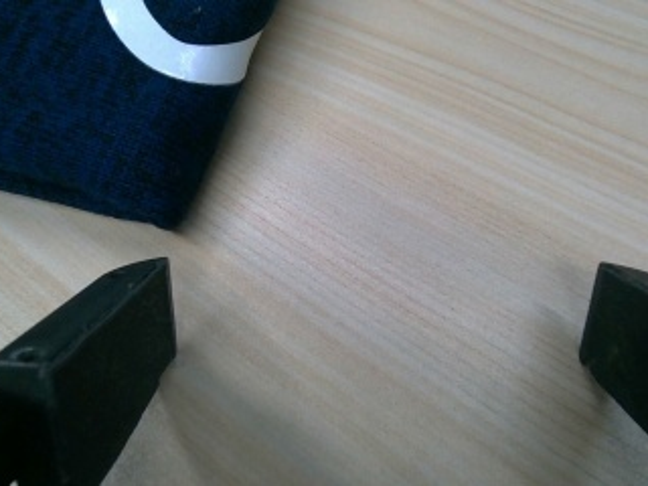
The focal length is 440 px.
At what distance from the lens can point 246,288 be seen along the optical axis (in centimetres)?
11.7

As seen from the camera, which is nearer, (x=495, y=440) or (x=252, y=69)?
(x=495, y=440)

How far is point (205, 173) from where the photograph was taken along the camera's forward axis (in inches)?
5.33

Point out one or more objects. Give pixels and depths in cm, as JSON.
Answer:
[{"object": "beanie", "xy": [57, 112], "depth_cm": 14.1}]

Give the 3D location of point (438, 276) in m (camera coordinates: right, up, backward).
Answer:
(0.030, -0.009, -0.114)

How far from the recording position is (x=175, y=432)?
10.4 centimetres

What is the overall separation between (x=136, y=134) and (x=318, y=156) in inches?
2.18

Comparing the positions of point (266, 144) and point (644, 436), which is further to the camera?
point (266, 144)

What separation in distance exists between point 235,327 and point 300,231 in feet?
0.101

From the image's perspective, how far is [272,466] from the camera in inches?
3.90

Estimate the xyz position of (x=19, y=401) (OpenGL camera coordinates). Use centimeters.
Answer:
(-3.7, -1.9, -5.4)

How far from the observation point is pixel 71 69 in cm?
14.8

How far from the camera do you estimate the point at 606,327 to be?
0.262 feet

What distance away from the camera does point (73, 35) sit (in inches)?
6.08

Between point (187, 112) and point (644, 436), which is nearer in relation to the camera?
point (644, 436)

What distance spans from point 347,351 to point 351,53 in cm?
9.9

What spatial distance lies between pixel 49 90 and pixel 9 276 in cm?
6.2

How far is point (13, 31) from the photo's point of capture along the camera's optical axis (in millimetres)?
156
